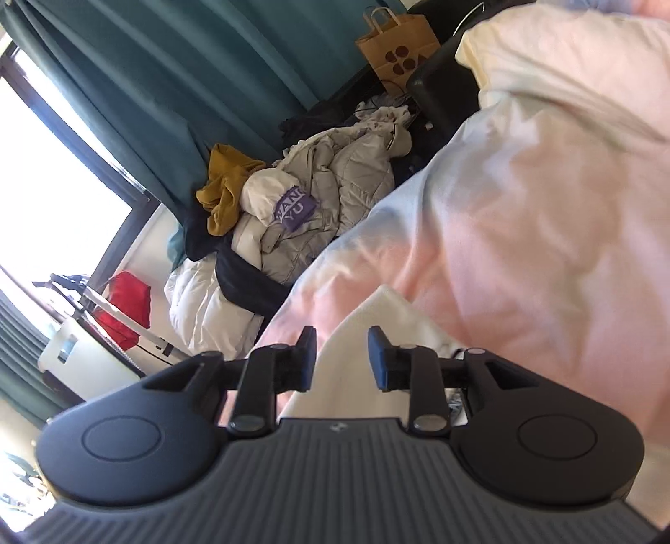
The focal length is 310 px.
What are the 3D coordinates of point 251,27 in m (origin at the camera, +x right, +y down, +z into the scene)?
(-0.358, -0.926, 0.946)

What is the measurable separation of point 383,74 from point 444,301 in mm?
1103

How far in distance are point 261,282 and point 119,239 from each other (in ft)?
3.05

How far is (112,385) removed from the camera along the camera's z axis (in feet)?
2.38

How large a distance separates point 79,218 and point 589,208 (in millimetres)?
1758

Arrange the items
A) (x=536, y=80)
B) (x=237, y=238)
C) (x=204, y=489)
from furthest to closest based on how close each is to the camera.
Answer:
(x=237, y=238)
(x=536, y=80)
(x=204, y=489)

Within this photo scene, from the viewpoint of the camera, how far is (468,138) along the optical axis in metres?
0.28

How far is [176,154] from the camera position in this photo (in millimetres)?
992

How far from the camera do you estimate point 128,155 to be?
2.915 feet

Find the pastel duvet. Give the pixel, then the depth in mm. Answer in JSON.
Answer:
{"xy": [524, 218], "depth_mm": 182}

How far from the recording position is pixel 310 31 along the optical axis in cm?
104.7

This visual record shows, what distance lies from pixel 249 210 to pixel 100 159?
97.5 cm

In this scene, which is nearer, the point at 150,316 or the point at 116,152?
the point at 116,152

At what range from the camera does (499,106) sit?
271 millimetres

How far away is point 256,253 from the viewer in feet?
2.58

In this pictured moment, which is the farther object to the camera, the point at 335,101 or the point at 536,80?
the point at 335,101

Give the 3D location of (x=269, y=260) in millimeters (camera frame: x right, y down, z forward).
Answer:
(-185, -1, 786)

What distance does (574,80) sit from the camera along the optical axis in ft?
0.69
